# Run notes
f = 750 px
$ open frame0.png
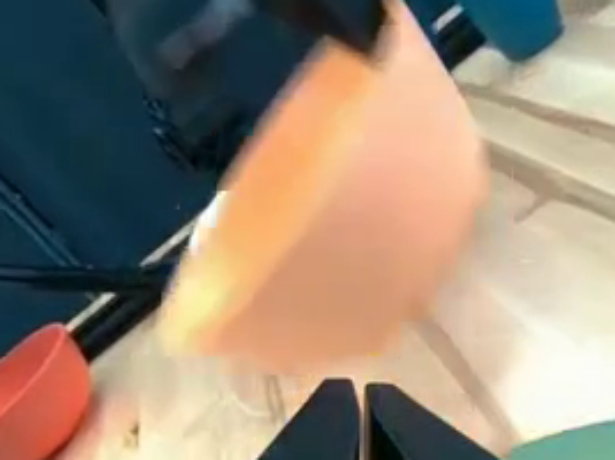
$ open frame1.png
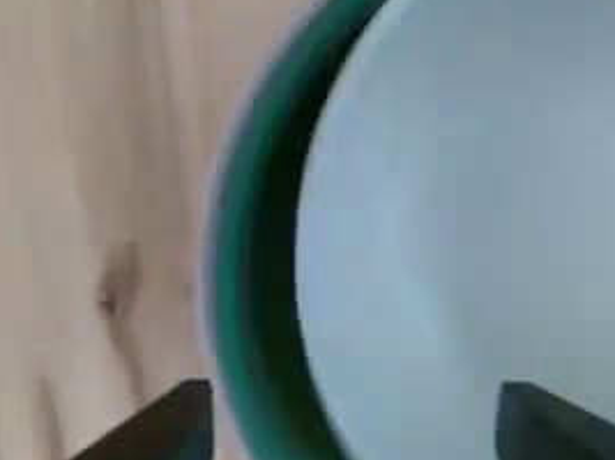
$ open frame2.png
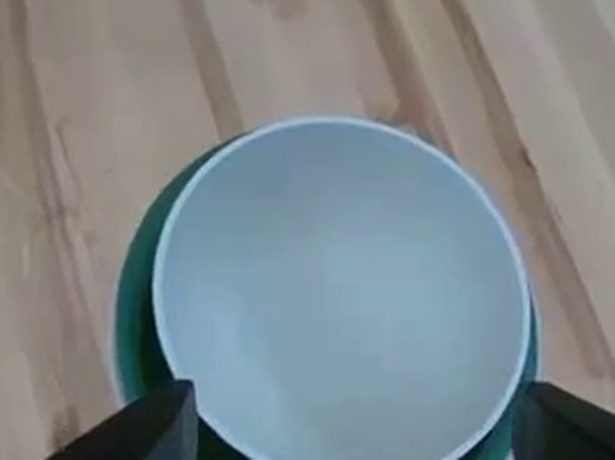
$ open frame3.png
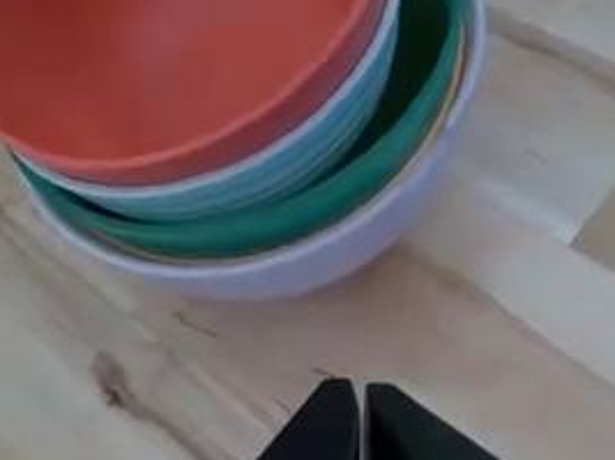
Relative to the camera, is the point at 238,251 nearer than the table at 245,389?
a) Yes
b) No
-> a)
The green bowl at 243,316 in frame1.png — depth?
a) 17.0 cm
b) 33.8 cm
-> a)
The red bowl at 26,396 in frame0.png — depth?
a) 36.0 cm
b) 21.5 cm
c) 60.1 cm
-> c)
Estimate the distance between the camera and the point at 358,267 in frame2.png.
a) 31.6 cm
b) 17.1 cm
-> a)
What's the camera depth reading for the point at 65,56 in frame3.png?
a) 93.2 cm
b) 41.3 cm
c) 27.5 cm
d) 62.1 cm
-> c)
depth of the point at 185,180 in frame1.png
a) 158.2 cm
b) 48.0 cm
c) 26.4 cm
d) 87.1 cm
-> c)
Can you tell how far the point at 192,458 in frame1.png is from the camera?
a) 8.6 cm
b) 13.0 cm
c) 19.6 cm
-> a)
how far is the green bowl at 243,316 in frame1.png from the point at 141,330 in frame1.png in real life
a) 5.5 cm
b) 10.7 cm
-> b)
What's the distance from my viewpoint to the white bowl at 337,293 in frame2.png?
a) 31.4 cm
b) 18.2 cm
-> a)
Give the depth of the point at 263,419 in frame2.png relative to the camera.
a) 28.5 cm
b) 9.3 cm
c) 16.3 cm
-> a)
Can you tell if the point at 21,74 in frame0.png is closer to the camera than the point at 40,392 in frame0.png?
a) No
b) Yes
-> a)
